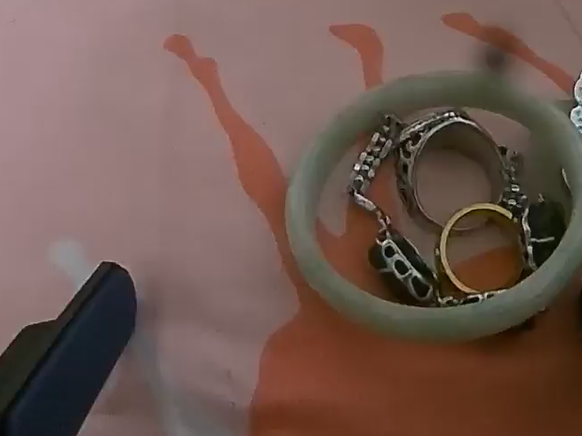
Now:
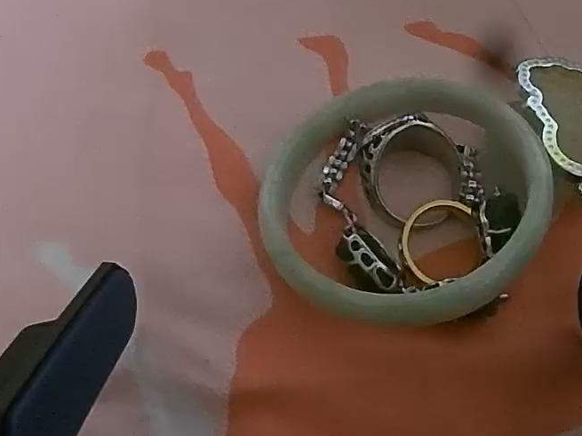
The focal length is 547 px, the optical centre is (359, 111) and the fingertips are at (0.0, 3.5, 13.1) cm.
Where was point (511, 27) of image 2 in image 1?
[552, 24]
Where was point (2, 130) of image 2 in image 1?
[10, 118]
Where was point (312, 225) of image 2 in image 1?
[343, 228]
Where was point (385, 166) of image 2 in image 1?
[422, 166]
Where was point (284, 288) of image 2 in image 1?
[312, 296]
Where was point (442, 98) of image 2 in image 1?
[485, 94]
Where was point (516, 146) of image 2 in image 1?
[564, 152]
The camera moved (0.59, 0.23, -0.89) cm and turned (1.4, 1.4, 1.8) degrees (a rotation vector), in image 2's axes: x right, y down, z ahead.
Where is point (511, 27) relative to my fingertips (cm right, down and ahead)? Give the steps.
In image 1: (552, 24)
Lens distortion: too large to triangulate
Depth by eye ≈ 17.2 cm
Right of the camera = (x − centre x) × depth / focal length = (511 − 359) × 17.2 / 547 = 4.8 cm
Down from the camera = (y − centre y) × depth / focal length = (27 − 111) × 17.2 / 547 = -2.6 cm
From the fingertips = (right, down, depth) − fingertips = (4.8, -2.6, 17.2) − (0.0, 3.5, 13.1) = (4.8, -6.1, 4.1) cm
If I closed now, would that point be between the fingertips? no
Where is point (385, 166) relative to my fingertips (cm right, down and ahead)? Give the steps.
In image 1: (422, 166)
Lens distortion: small
With the camera's turn undone = (422, 166) rotated by (-1.4, -1.4, -1.8) degrees = (411, 178)
Parallax in x = 411 − 385 = 26 px
Pixels from centre = 411 − 359 = 52 px
Depth = (focal length × move right − pixels from centre × move ahead) / parallax = (547 × 0.59 − 52 × (-0.89)) / 26 = (322.73 − (-46.28)) / 26 = 369.01 / 26 = 14.2 cm
Right of the camera = (x − centre x) × depth / focal length = (385 − 359) × 14.2 / 547 = 0.7 cm
Down from the camera = (y − centre y) × depth / focal length = (166 − 111) × 14.2 / 547 = 1.4 cm
From the fingertips = (right, down, depth) − fingertips = (0.7, 1.4, 14.2) − (0.0, 3.5, 13.1) = (0.7, -2.1, 1.1) cm
If I closed now, would that point be between the fingertips? no
